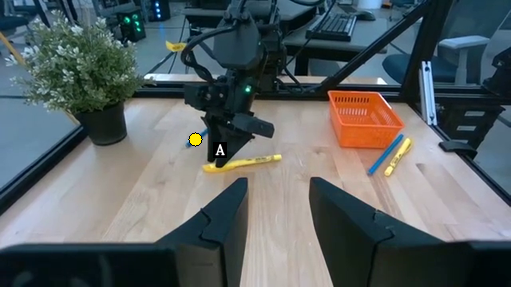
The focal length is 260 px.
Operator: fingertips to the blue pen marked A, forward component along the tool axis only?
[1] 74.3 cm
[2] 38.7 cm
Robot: [2]
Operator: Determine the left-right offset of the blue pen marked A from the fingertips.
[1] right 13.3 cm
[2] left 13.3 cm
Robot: [2]
